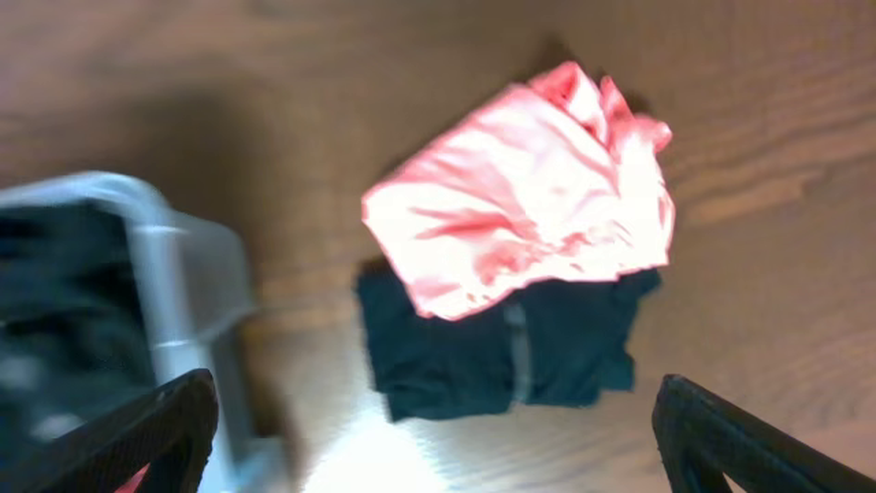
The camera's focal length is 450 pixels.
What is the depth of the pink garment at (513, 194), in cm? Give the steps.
Real size ~ 20.8 cm
Edge pixels: (375, 237), (659, 150)
Size in pixels = sqrt((659 - 375)**2 + (237 - 150)**2) = 297 px
Depth = focal length * real size / size in pixels = 450 * 20.8 / 297 = 31.5 cm
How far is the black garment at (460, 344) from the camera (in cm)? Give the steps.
Real size ~ 18.9 cm
Edge pixels: (367, 344), (623, 346)
Size in pixels = sqrt((623 - 367)**2 + (346 - 344)**2) = 256 px
Depth = focal length * real size / size in pixels = 450 * 18.9 / 256 = 33.2 cm
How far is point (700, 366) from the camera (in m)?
0.351
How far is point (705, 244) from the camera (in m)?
0.351
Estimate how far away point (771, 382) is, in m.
0.351
